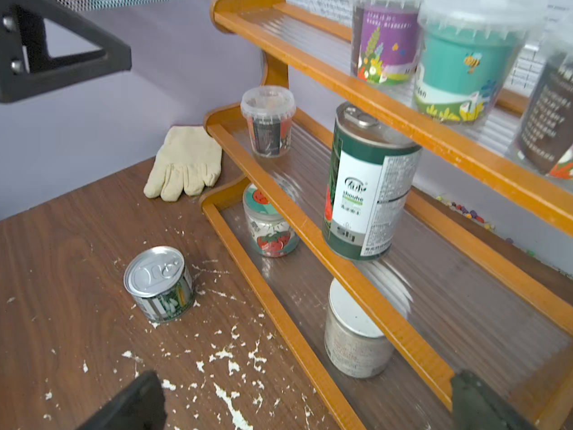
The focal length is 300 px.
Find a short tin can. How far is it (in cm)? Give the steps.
Position in the image: (158, 282)
Endpoints: (141, 253), (182, 312)
Size in the image = √((182 - 141)² + (312 - 253)²) = 72 px
Actual size ≈ 9.4 cm
Distance from the camera = focal length × actual size / size in the image = 300 × 9.4 / 72 = 39.2 cm
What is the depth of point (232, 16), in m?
0.373
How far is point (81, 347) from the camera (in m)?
0.397
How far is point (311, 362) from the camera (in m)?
0.365
